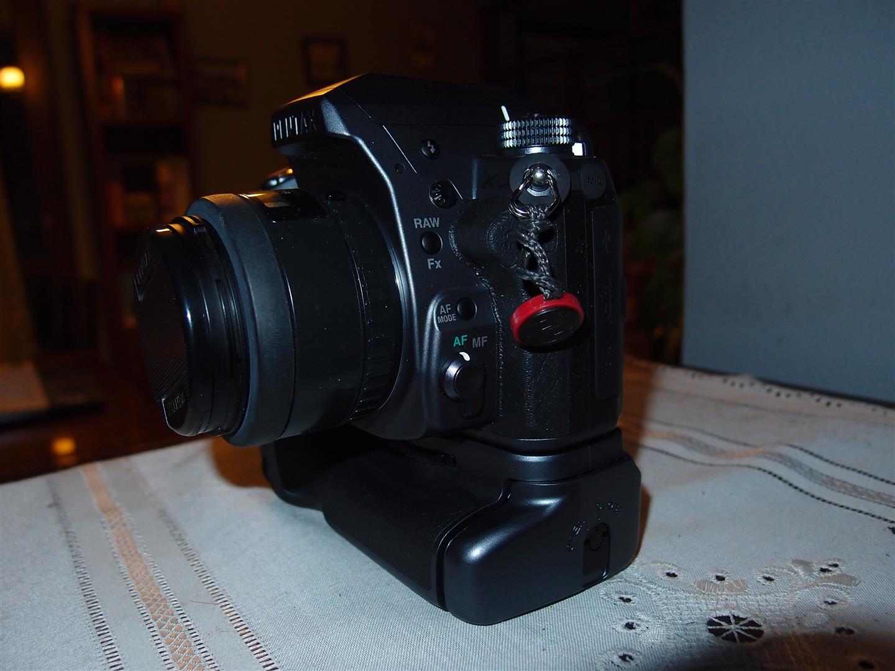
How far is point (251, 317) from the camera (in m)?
0.16
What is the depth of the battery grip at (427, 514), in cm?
24.5
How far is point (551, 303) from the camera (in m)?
0.17
